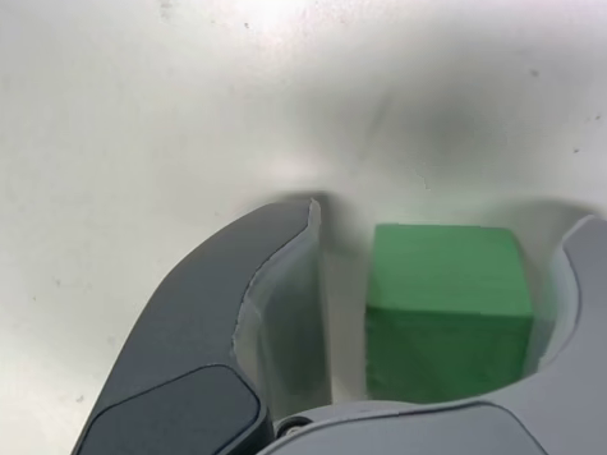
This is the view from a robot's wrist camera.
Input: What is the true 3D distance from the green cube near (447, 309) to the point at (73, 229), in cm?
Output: 13.2
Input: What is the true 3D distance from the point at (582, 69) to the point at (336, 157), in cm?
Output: 6.5
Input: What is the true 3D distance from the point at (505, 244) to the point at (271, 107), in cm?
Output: 7.5
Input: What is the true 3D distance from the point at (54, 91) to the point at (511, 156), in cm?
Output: 13.2
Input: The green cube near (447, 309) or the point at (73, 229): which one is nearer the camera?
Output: green cube near (447, 309)
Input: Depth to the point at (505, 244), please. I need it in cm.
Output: 13.6
